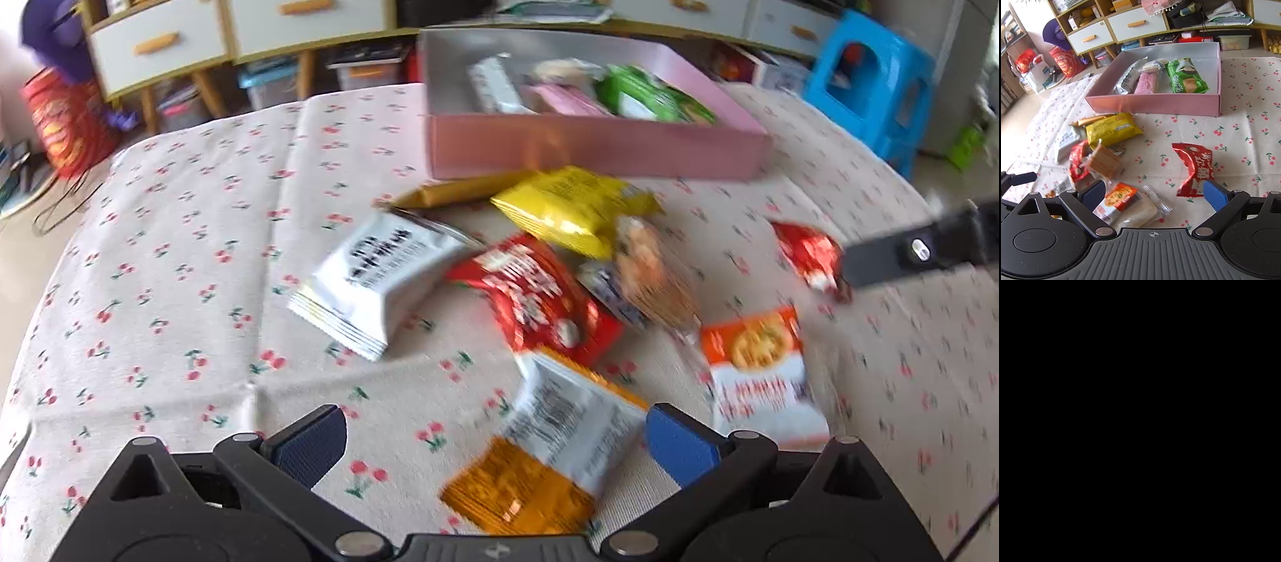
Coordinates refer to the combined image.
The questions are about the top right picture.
**Between the pink box near 1154,102 and the yellow packet near 1112,129, what's the distance? No need to be exact. Answer in a sentence.**
I get 8 centimeters.

**Which is closer: the cracker pack near 1105,163, the pink box near 1154,102? Answer in a sentence.**
I'd say the cracker pack.

**How far off is the cracker pack near 1105,163 from the green packet near 1185,77? No need to be exact. Tell me briefly.**
Just about 19 centimeters.

**How long would the yellow packet near 1112,129 be if I held it up to a ruler? No need to be exact. Tell me briefly.**
Best guess, 8 centimeters.

**What's the depth to the green packet near 1185,77? No need to be exact. Tell me briefly.**
About 27 centimeters from the camera.

**Of the drawer cabinet near 1136,26 and the yellow packet near 1112,129, which is a longer way from the camera? Answer in a sentence.**
The drawer cabinet is further away.

